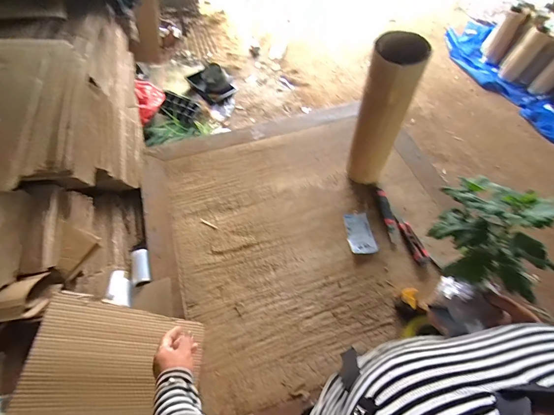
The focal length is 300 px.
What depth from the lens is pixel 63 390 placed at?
52.1cm

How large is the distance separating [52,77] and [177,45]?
1772mm

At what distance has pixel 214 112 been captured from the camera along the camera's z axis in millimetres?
1930

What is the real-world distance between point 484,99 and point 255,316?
219.6 cm

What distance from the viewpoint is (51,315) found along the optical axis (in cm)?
57.1

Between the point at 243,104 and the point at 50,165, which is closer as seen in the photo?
the point at 50,165

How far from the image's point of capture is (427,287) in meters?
0.795

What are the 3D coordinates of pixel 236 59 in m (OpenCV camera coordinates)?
(-0.307, -1.121, 2.233)

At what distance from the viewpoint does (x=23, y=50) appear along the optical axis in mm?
578

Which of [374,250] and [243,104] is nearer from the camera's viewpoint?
[374,250]

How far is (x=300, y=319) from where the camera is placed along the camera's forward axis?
2.516 feet

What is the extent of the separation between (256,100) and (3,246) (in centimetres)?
175.7

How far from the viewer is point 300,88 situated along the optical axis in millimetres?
2082

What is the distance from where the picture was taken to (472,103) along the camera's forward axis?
1.999m

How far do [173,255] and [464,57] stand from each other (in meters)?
2.571

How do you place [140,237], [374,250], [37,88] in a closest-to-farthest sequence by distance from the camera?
[37,88] < [374,250] < [140,237]

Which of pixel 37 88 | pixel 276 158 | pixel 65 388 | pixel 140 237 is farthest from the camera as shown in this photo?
pixel 276 158

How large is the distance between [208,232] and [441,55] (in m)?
2.424

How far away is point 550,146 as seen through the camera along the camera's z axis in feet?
5.932

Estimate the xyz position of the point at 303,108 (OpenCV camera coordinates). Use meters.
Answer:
(0.183, -0.672, 2.013)

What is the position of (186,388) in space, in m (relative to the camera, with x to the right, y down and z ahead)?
(-0.144, 0.288, 0.471)

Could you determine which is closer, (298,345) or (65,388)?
(65,388)

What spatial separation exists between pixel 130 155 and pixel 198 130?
0.865 meters
